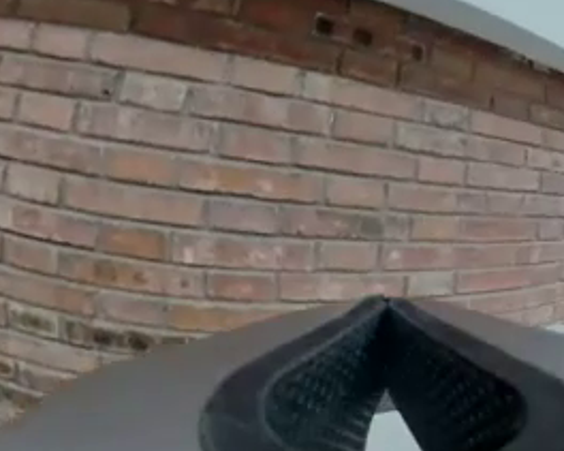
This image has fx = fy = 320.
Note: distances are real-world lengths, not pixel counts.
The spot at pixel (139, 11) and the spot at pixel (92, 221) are 0.36 metres apart.
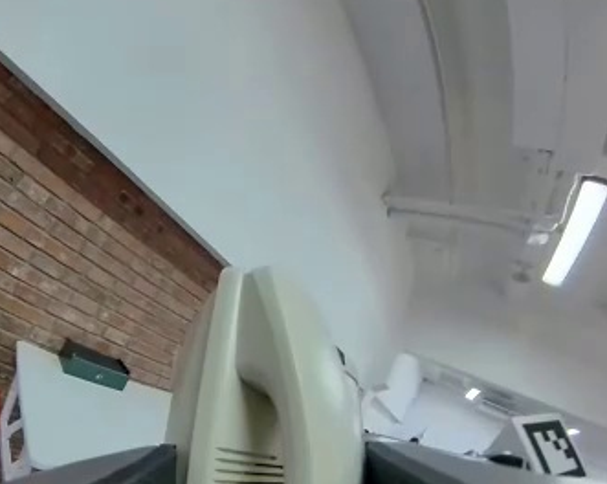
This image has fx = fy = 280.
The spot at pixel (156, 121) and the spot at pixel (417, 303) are 3.61 metres apart.
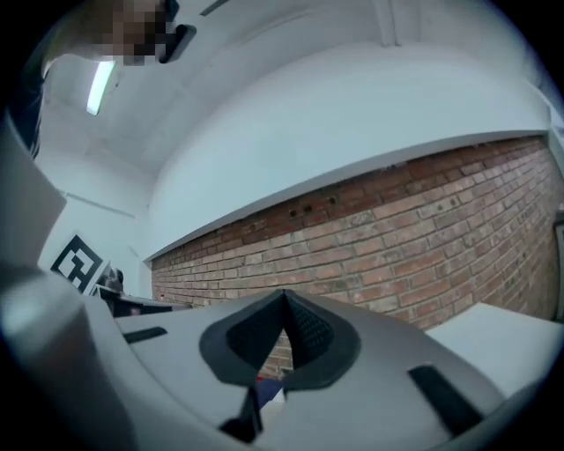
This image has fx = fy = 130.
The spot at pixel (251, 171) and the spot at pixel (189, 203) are 0.63 metres apart.
